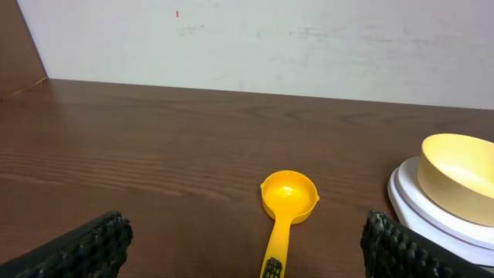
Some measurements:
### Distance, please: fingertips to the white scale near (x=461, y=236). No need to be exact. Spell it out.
Two hundred seventy-five millimetres

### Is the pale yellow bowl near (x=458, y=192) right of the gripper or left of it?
Right

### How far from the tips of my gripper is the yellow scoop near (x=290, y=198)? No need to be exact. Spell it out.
Two hundred twenty-six millimetres

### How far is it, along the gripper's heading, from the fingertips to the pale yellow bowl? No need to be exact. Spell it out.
One hundred twenty-six millimetres

